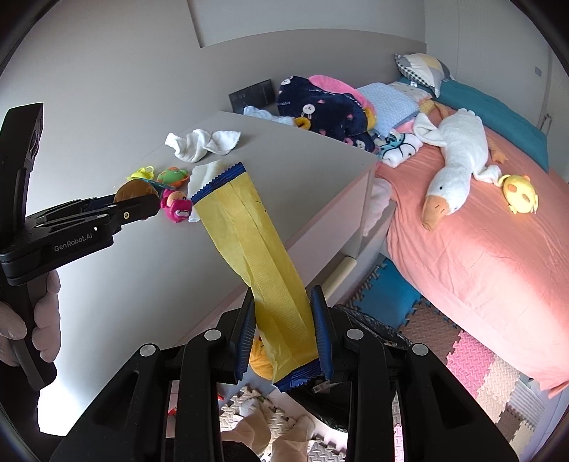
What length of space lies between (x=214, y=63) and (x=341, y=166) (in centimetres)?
49.4

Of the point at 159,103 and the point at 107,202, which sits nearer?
the point at 107,202

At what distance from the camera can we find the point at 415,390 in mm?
43

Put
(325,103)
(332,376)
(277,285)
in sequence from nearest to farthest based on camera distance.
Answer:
(332,376)
(277,285)
(325,103)

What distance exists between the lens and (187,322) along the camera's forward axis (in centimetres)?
19.8

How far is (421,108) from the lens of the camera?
3.064ft

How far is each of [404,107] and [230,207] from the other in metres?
0.974

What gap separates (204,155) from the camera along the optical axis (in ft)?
1.255

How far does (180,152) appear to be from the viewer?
340 mm

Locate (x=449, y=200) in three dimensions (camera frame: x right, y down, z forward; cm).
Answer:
(48.5, -9.4, 50.6)

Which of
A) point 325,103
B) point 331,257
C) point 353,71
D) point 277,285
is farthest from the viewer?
point 353,71

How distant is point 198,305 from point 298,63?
0.846 m

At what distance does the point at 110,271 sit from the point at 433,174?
94.3cm

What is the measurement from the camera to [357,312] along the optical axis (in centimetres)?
65.8

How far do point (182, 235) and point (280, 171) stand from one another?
0.558ft

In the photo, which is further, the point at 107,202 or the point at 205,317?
the point at 205,317

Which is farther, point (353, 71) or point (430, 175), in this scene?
point (353, 71)

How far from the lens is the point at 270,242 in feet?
0.413

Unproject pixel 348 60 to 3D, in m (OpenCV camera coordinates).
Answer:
(0.312, -0.845, 0.795)

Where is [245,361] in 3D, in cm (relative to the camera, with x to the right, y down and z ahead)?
(-1.5, 5.1, 7.3)

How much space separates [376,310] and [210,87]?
3.401 feet

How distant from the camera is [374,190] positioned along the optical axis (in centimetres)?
62.9

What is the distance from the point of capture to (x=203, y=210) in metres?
0.148
